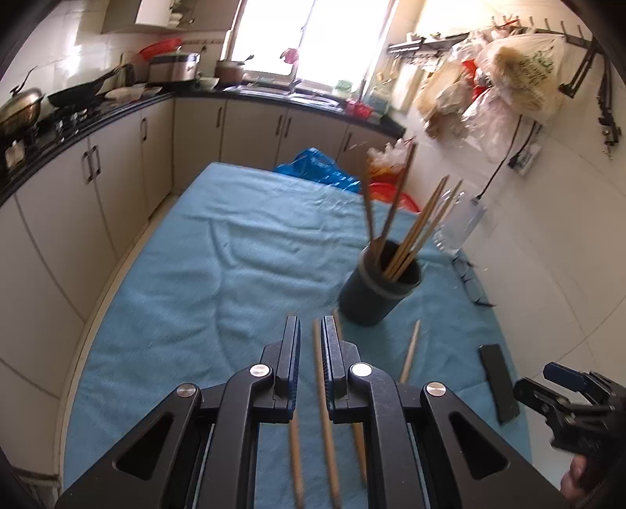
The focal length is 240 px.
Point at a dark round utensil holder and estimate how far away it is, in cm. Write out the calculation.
Position in the image: (368, 296)
Edges: (356, 266), (397, 303)
Span in pixels = √((397 - 356)² + (303 - 266)²) = 55 px
Physical span ≈ 6.9 cm
Depth = focal length × physical span / span in pixels = 240 × 6.9 / 55 = 30.1 cm
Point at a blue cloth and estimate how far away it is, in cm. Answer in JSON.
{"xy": [250, 248], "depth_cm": 36.9}
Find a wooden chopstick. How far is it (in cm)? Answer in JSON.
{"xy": [327, 432], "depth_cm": 20.8}
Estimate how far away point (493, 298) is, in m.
0.561
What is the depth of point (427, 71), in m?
0.963
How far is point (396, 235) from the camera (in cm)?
52.1
